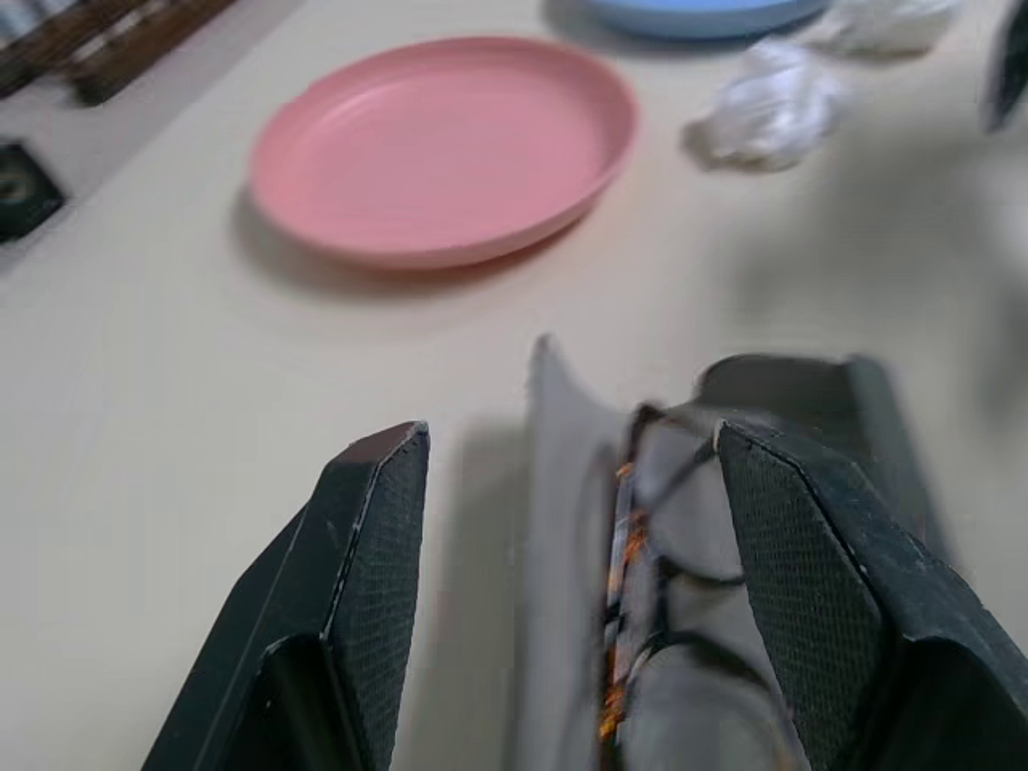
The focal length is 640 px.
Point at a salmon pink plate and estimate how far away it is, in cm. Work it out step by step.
Position in the image: (543, 121)
Opposite edges: (251, 179), (635, 128)
Span in the image = sqrt((635 - 251)^2 + (179 - 128)^2) = 387 px
True span: about 18.7 cm
Depth = focal length * true span / span in the image = 640 * 18.7 / 387 = 30.9 cm
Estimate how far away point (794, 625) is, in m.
0.08
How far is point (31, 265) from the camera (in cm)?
35.0
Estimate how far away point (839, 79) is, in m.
0.34
